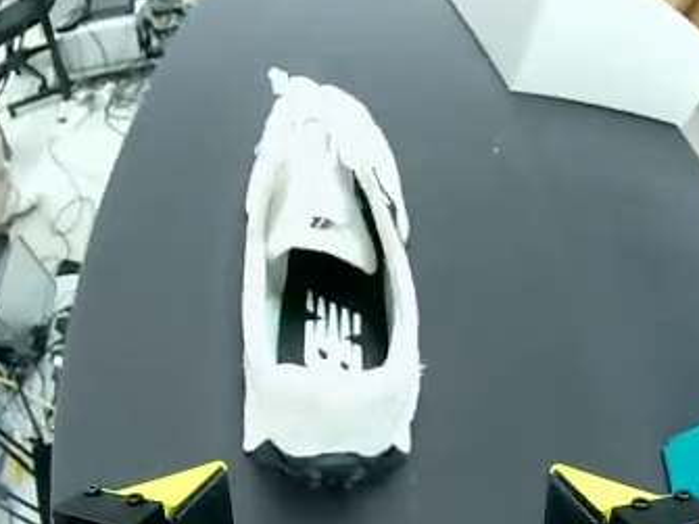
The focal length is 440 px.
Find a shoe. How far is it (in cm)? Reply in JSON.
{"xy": [330, 293], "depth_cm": 24.7}
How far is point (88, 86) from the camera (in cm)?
144.0
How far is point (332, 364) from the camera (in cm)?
22.4
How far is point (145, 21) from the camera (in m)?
1.34
